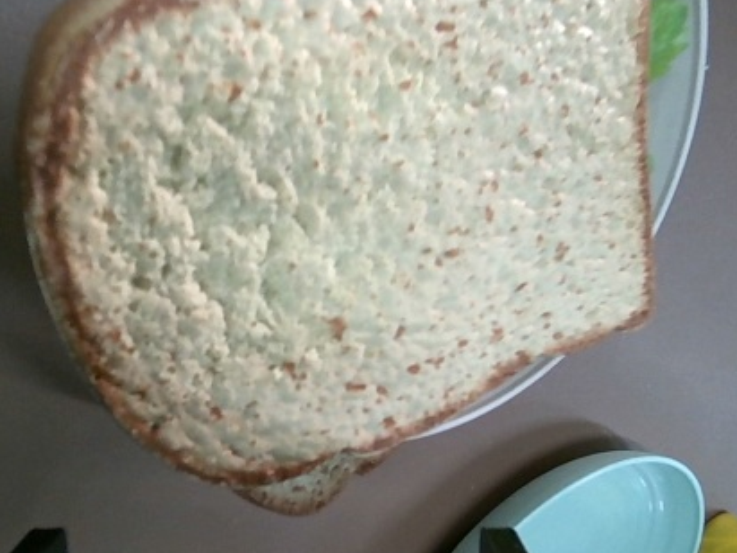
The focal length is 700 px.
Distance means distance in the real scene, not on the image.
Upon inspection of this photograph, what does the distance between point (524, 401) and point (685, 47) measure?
0.156 m

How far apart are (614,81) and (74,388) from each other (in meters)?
0.164

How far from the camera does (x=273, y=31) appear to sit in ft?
0.378

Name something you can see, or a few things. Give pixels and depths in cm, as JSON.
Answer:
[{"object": "top slice", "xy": [350, 182], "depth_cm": 13.4}]

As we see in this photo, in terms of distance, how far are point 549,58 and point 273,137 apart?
0.194 feet

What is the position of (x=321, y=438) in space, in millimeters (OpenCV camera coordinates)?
(-11, 37, 158)

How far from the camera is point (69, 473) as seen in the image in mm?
207

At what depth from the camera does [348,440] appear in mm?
163

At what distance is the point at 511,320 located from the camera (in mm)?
169

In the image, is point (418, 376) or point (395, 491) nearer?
point (418, 376)

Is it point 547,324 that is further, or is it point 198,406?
point 547,324

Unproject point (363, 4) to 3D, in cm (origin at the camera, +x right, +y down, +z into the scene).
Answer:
(-0.1, -4.7, 12.0)

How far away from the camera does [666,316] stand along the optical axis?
1.145 ft

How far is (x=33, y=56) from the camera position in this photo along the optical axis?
11.0 centimetres

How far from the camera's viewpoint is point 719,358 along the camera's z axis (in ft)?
1.292

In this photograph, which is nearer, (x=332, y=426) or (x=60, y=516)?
(x=332, y=426)

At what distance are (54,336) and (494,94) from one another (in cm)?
13.4

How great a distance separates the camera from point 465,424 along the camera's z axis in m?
0.299
